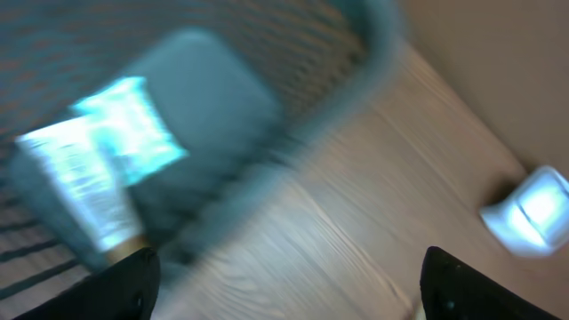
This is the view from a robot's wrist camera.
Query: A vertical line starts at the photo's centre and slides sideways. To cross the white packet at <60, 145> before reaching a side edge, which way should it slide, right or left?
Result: left
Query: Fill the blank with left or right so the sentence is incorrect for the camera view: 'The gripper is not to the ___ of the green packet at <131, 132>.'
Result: right
